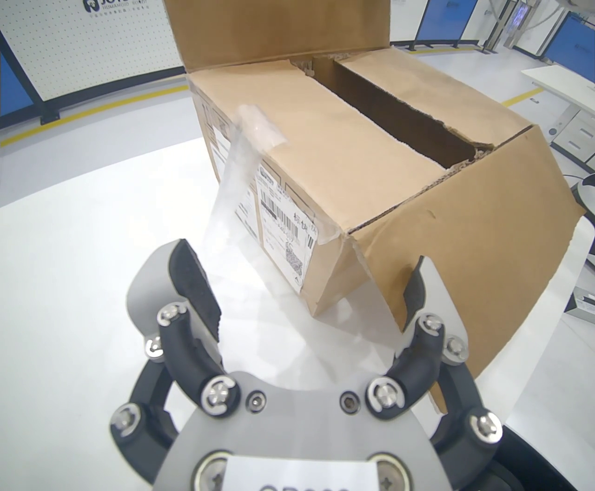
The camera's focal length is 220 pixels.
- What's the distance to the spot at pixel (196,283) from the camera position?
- 101 millimeters
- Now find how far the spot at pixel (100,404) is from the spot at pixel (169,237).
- 191 millimeters
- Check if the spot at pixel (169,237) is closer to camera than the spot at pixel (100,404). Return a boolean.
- false
